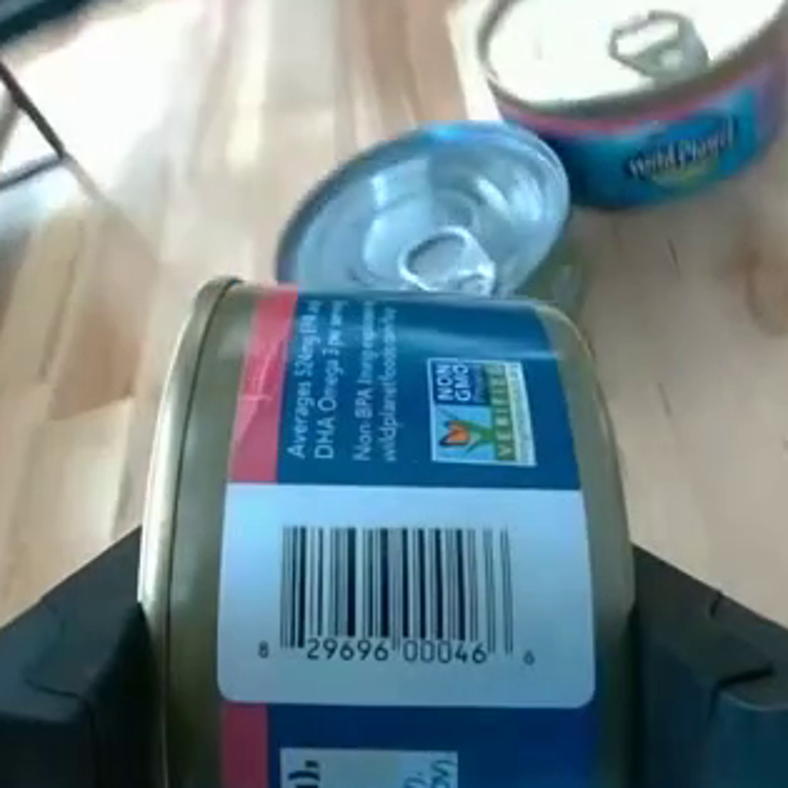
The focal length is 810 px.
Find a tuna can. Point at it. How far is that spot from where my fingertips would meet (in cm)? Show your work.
Where the fingertips would meet: pixel (358, 540), depth ≈ 11.0 cm
Tuna can: pixel (386, 569), depth ≈ 7.8 cm
Forward = object depth - fingertip depth = 7.8 - 11.0 = -3.2 cm
Right of the fingertips ≈ 0.0 cm
Down from the fingertips ≈ -0.3 cm
Straight-line distance = √(forward² + right² + down²) = √((-3.2)² + 0.0² + (-0.3)²) = 3.2 cm
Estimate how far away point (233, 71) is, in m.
0.405
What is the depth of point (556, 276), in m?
0.210
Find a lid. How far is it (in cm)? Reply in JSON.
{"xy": [436, 216], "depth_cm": 22.8}
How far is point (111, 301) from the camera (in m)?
0.329
